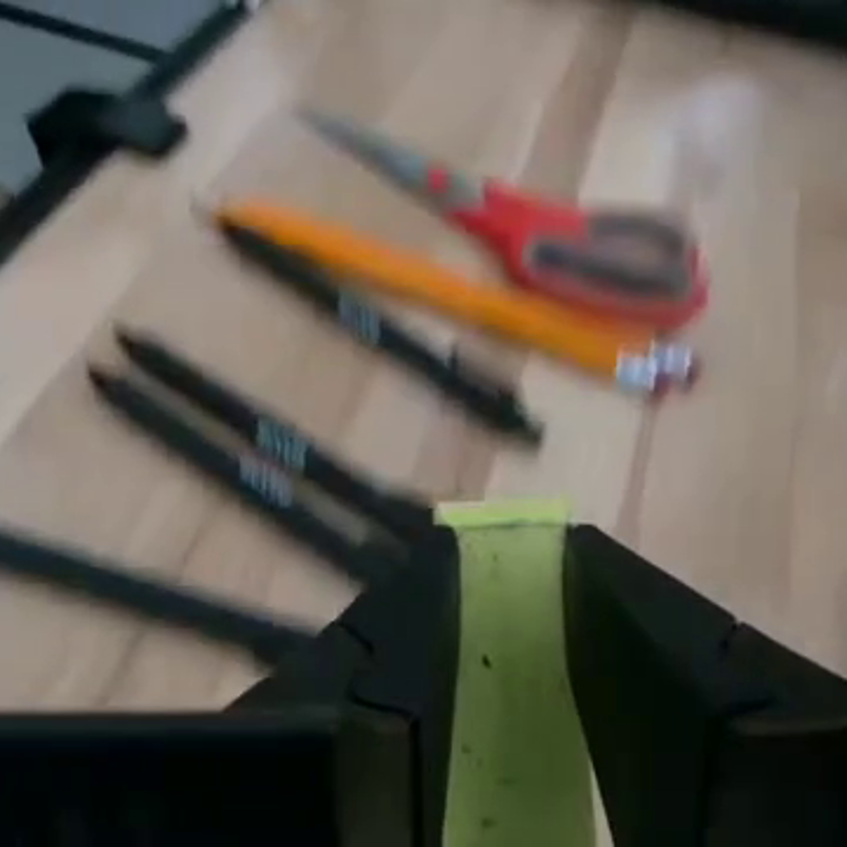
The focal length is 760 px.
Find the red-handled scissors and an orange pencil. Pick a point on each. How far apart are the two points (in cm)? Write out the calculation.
Red-handled scissors: at (608, 259), depth ~ 27.8 cm
Orange pencil: at (645, 363), depth ~ 26.0 cm
Gap across the image ~ 4.0 cm
Depth gap = 27.8 - 26.0 = 1.8 cm
Distance = sqrt(gap across the image**2 + depth gap**2) = sqrt(4.0**2 + 1.8**2) = 4.4 cm
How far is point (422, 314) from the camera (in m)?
0.27
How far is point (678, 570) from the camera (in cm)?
22.1
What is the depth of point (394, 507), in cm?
21.5
